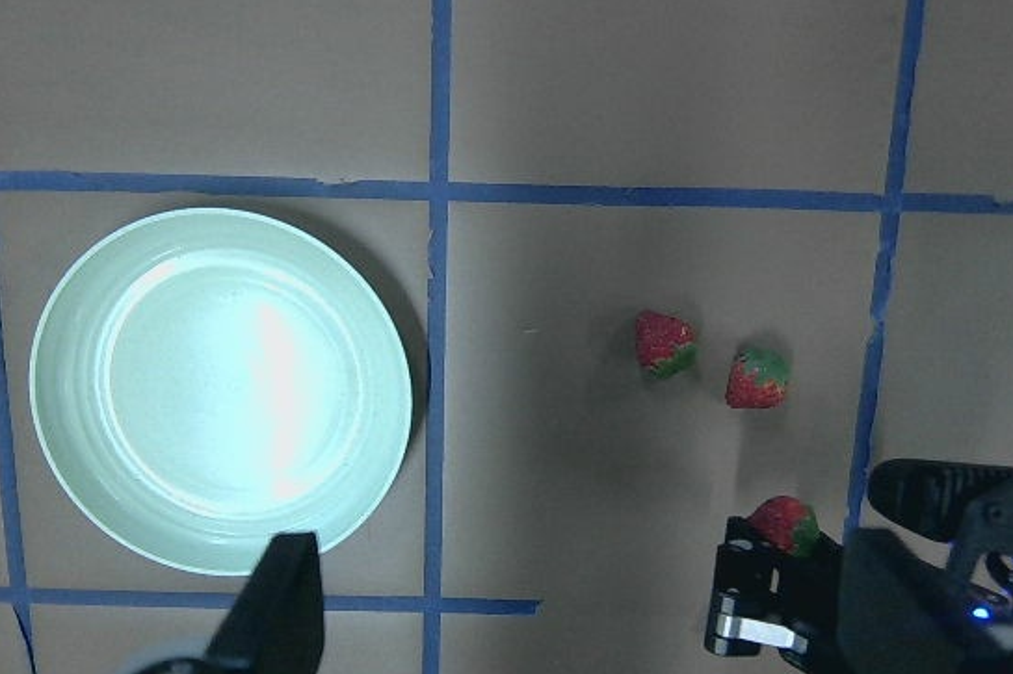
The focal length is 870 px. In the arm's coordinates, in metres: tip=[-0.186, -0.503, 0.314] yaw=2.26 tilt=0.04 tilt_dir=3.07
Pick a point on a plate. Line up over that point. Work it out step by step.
Plate: pixel (223, 381)
Where the gripper would land: (536, 315)
Error right in the picture ≈ -0.169 m
Error up in the picture ≈ -0.033 m
Picture right, in the arm's axes = (cos(yaw), sin(yaw)) = (cos(2.26), sin(2.26)) = (-0.636, 0.772)
Picture up, in the arm's axes = (-sin(yaw), cos(yaw)) = (-0.772, -0.636)
Move = error right × picture right + error up × picture up = -0.169 × (-0.636, 0.772) + (-0.033) × (-0.772, -0.636) = (0.133, -0.109) m
Target = tip + move = (-0.186, -0.503) + (0.133, -0.109) = (-0.053, -0.612) m
Distance to move = √(0.133² + (-0.109)²) = 0.172 m
Lined up to begin with (within 0.02 m)? 0.172 ≥ 0.02, so no
